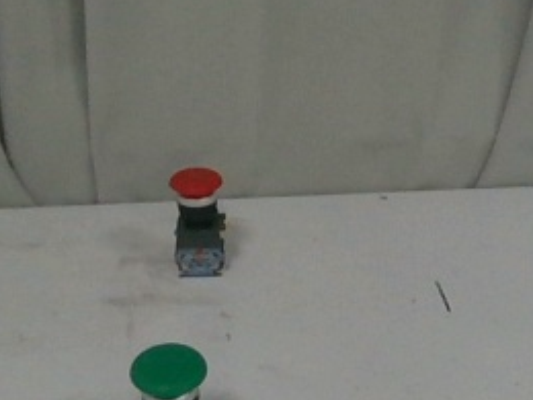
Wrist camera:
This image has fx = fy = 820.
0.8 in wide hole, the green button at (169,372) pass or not no
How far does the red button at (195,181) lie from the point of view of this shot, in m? around 0.585 m
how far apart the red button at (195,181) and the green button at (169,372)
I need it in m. around 0.213 m
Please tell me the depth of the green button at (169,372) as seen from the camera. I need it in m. around 0.402 m
